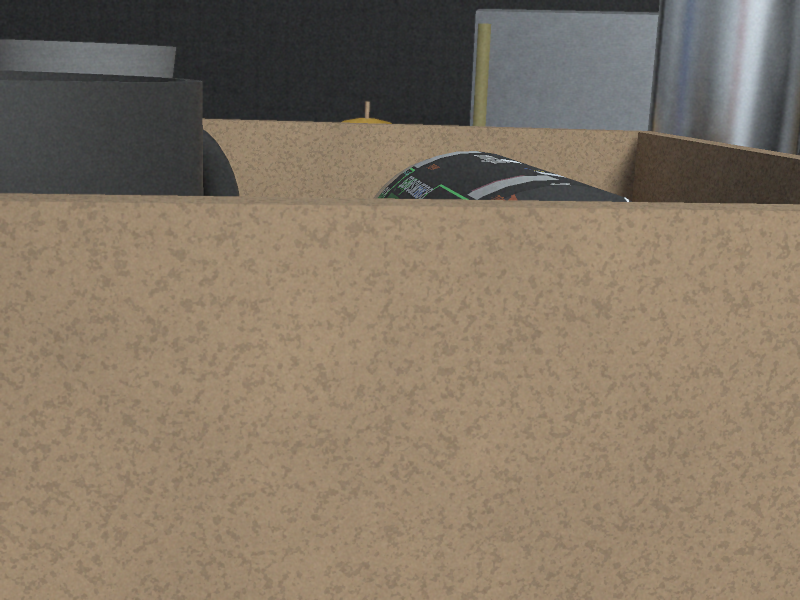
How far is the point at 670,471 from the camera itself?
0.155 m

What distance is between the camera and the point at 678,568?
159 mm

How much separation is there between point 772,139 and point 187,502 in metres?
0.329

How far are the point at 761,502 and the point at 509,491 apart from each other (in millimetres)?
42

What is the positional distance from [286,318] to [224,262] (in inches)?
0.46

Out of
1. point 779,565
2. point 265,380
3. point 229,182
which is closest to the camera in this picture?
point 265,380

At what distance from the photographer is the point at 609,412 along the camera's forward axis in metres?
0.150

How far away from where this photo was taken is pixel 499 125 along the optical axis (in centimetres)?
209.6

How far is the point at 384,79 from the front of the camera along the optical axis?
10.880 feet

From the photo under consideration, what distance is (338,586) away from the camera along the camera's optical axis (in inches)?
5.87

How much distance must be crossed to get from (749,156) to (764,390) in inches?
5.27

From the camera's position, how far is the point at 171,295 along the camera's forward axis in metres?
0.135

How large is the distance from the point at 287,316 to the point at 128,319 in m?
0.021

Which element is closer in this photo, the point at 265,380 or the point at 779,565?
the point at 265,380

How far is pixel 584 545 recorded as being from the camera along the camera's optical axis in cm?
15.5

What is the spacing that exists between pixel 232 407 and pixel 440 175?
0.130m

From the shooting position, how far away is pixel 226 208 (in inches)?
5.25

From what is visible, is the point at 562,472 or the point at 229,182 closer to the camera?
the point at 562,472

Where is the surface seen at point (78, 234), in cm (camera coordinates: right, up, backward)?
(-4.2, 0.9, -13.1)

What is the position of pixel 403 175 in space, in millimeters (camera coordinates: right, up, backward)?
(1, 35, -282)

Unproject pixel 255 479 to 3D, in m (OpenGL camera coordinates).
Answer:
(-0.021, -0.026, -0.143)

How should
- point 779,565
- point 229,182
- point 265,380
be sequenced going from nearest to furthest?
point 265,380 < point 779,565 < point 229,182

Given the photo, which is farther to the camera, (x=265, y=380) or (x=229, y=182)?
(x=229, y=182)
